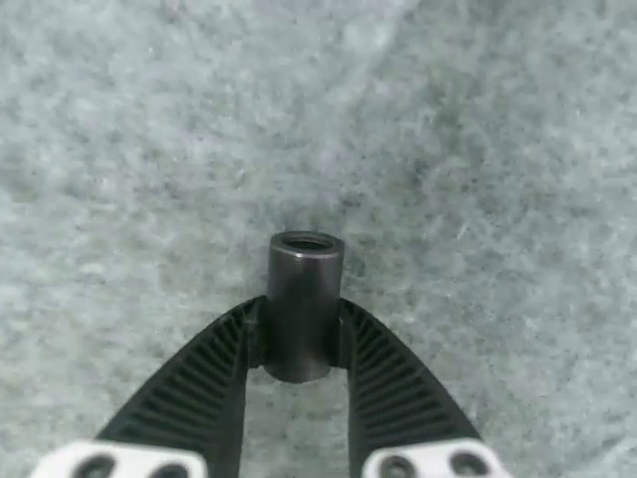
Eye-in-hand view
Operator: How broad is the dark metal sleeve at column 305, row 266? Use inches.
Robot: I'd estimate 0.7 inches.
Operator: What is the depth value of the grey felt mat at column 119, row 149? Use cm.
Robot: Roughly 11.7 centimeters.
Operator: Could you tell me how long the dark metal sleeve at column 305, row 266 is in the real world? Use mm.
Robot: My estimate is 40 millimeters.
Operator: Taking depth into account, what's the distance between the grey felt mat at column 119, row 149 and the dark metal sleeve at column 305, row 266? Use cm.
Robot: Best guess: 5.7 centimeters.
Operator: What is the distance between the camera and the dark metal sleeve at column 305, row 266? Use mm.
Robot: It's roughly 109 millimeters from the lens.
